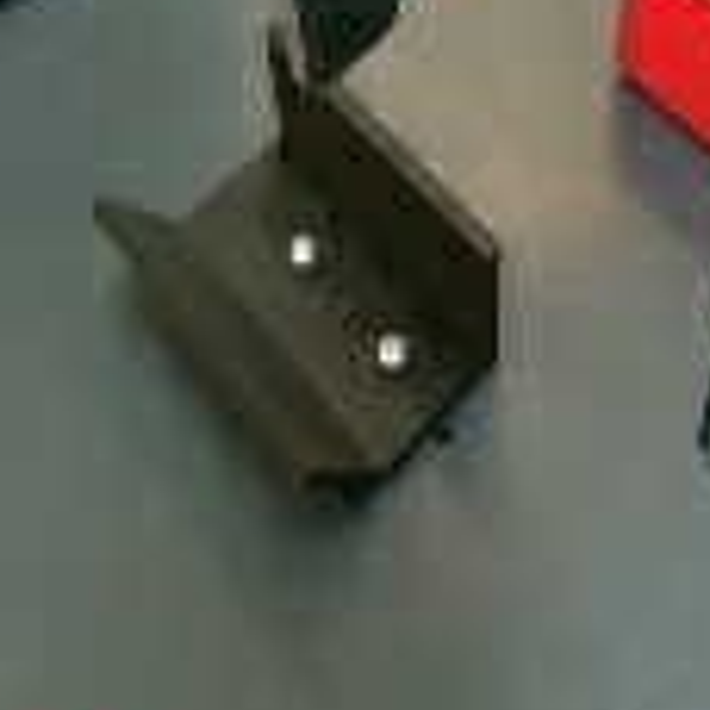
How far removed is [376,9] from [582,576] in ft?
0.610

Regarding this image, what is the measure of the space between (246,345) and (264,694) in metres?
0.090

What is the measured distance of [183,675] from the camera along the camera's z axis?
0.317 m

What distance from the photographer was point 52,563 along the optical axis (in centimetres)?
34.2

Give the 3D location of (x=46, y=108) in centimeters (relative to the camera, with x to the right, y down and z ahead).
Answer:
(-13.2, -8.0, 44.4)

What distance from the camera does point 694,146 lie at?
0.395 m

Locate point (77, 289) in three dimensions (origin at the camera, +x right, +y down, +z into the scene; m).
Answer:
(-0.107, -0.019, 0.396)

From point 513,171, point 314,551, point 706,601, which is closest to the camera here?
point 706,601

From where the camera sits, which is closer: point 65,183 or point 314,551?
point 314,551

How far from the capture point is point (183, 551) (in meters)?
0.338

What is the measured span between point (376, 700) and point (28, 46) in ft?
0.948

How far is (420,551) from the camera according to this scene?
1.074 feet

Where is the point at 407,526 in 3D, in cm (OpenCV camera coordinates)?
(1.9, 4.4, 33.2)

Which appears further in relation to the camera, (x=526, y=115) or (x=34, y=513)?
(x=526, y=115)

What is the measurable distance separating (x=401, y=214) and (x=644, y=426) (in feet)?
0.341

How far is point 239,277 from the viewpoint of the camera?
38.0 cm

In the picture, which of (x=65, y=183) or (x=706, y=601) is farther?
(x=65, y=183)

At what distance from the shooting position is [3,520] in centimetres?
35.2

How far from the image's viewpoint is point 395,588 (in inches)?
12.68

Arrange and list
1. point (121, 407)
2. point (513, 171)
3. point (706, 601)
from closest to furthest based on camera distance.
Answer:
point (706, 601)
point (121, 407)
point (513, 171)

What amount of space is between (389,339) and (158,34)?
180 millimetres

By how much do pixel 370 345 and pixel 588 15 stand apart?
6.74 inches

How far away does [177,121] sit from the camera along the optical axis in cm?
43.3
